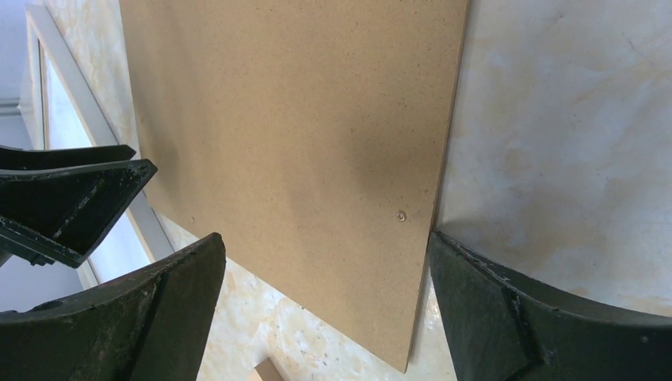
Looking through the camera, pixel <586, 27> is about 10.0 cm away.
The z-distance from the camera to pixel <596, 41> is 10.0 cm.
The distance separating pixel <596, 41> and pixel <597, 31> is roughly 0.3 cm.
